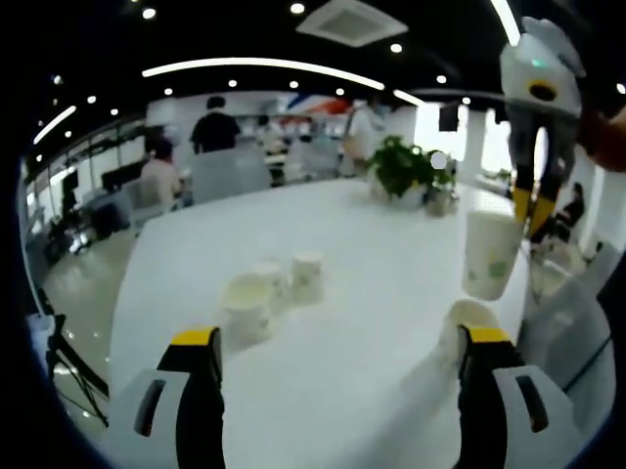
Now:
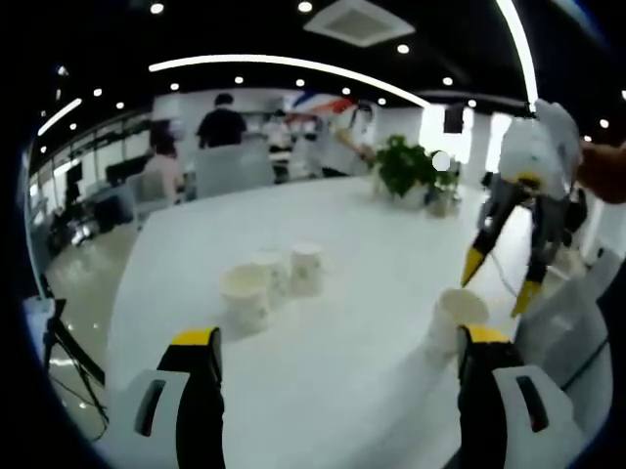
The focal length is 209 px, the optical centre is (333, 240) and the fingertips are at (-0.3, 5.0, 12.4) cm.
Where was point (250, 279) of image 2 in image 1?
[251, 290]
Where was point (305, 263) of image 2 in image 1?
[306, 270]
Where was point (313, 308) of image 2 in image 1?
[315, 316]
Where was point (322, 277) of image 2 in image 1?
[324, 284]
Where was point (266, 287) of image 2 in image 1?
[268, 297]
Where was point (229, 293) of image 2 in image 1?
[231, 306]
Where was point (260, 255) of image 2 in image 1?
[261, 264]
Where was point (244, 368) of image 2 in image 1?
[247, 379]
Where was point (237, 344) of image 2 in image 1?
[239, 354]
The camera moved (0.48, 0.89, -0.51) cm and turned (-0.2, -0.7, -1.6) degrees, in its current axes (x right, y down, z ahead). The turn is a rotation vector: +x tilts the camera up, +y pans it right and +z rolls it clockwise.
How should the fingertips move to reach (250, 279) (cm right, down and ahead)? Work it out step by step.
In image 1: (251, 290)
Lens distortion: small
Corrected for the turn = (251, 290) rotated by (0.2, 0.7, 1.6) degrees = (253, 287)
Disparity in y = 287 − 279 = 8 px, too small to triangulate
Depth ≈ 26.8 cm
Right of the camera ≈ -11.6 cm
Down from the camera ≈ 5.5 cm
From the fingertips = (right, down, depth) − fingertips = (-11.6, 5.5, 26.8) − (-0.3, 5.0, 12.4) = (-11.3, 0.5, 14.4) cm
Between the fingers? no
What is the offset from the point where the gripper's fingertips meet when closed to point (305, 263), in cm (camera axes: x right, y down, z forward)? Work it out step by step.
In image 1: (306, 270)
Lens distortion: small
Corrected for the turn = (306, 270) rotated by (0.2, 0.7, 1.6) degrees = (308, 268)
Disparity in y = 268 − 263 = 5 px, too small to triangulate
Depth ≈ 33.3 cm
Right of the camera = (x − centre x) × depth / focal length = (305 − 333) × 33.3 / 209 = -4.5 cm
Down from the camera = (y − centre y) × depth / focal length = (263 − 240) × 33.3 / 209 = 3.7 cm
From the fingertips = (right, down, depth) − fingertips = (-4.5, 3.7, 33.3) − (-0.3, 5.0, 12.4) = (-4.2, -1.3, 20.9) cm
Between the fingers? no
